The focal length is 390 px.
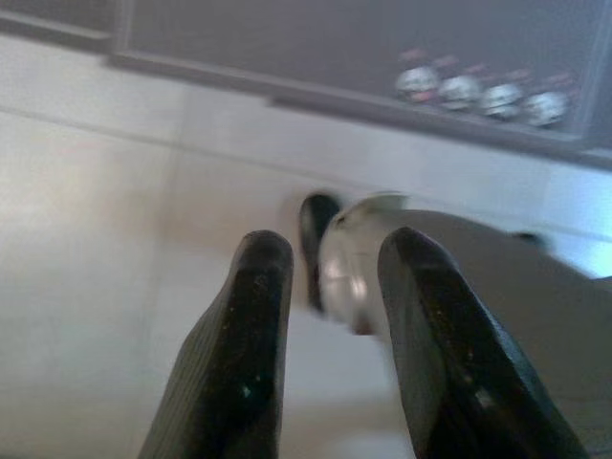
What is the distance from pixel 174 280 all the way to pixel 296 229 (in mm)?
218

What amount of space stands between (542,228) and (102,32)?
0.750m

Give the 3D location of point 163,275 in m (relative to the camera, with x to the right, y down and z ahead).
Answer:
(-0.239, 0.079, 0.627)

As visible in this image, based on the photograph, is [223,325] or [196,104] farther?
[196,104]

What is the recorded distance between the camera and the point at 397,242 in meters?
0.091

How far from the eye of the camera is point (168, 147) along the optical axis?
0.603 m

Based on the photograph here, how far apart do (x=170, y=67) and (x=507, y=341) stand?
0.625 metres

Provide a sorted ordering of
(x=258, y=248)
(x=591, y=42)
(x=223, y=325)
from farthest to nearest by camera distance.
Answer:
(x=591, y=42)
(x=258, y=248)
(x=223, y=325)

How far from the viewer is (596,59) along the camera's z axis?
0.551 meters

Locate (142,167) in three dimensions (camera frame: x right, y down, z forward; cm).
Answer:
(-26.5, -9.5, 60.8)

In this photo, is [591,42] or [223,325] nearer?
[223,325]

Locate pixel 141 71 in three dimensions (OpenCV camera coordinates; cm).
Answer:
(-25.9, -24.2, 58.9)

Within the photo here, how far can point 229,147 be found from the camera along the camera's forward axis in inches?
23.83

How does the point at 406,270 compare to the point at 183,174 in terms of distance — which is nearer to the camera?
the point at 406,270

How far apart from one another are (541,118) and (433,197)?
0.193m

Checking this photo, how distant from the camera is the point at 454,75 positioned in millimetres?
562

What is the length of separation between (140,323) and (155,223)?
0.174m

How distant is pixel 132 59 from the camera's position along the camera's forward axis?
1.897ft

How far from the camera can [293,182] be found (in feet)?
2.007

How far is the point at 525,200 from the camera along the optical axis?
1.995 feet

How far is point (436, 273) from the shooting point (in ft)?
0.249

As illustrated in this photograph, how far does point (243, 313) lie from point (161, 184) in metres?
0.596

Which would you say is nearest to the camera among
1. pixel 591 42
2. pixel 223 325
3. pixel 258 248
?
pixel 223 325
